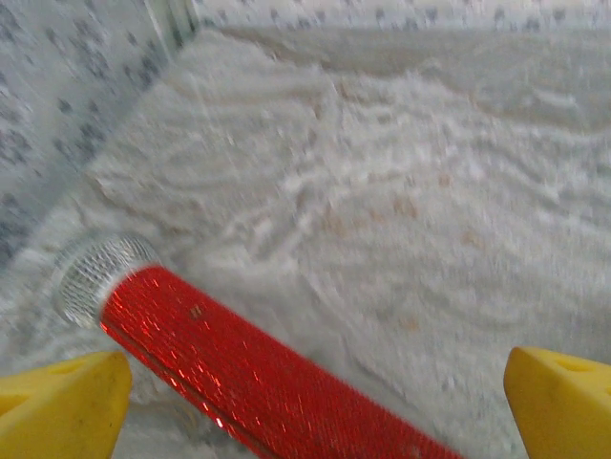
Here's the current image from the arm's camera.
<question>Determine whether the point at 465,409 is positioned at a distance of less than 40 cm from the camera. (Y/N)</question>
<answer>Y</answer>
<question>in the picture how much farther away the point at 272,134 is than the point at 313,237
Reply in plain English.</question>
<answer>About 6.1 cm.</answer>
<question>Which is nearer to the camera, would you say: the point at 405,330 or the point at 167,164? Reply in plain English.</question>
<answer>The point at 405,330.</answer>
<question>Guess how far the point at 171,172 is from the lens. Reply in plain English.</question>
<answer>Estimated at 26.7 cm.</answer>
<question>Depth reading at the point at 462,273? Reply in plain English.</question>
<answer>Maybe 19.7 cm.</answer>
